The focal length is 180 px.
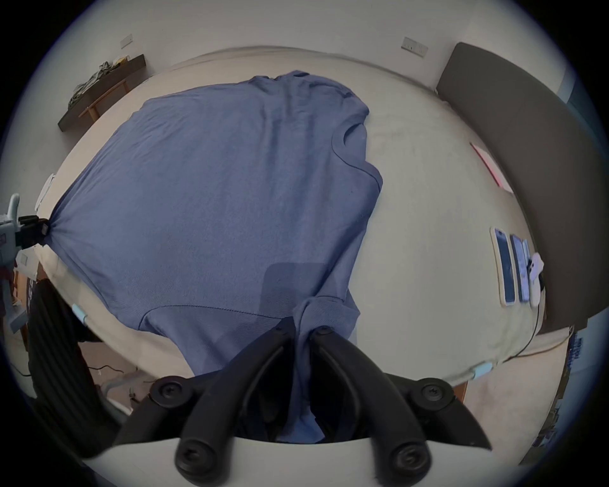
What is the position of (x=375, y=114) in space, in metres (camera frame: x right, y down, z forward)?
(0.160, -0.292, 0.319)

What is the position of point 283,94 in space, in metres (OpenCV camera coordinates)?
(-0.043, -0.309, 0.286)

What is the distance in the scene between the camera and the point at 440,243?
204 mm

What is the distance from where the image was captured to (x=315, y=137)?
24.0 cm

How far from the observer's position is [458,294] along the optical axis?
0.593 feet

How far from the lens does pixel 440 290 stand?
0.591 ft

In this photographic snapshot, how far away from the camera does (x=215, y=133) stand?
0.754ft

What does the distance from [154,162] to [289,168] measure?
0.226m

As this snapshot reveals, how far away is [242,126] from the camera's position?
0.238 metres

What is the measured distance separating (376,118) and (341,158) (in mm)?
216

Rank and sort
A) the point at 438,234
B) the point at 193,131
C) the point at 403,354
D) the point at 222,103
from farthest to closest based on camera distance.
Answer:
the point at 222,103
the point at 193,131
the point at 438,234
the point at 403,354

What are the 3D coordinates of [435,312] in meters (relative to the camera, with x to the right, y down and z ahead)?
(0.158, 0.083, 0.170)

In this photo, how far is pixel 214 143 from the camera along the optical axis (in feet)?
0.720

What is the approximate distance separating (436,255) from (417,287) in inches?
2.34

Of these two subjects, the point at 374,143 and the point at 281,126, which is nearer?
the point at 281,126

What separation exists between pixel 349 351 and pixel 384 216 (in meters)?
0.180

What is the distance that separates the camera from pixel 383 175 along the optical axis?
9.28 inches

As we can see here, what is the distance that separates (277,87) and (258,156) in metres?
0.245

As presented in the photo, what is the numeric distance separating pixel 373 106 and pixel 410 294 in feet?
1.440

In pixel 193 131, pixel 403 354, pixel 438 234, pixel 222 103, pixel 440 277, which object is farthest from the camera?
pixel 222 103

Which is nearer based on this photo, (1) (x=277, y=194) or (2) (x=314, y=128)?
(1) (x=277, y=194)

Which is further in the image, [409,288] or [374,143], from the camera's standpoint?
[374,143]

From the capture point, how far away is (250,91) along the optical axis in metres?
0.288
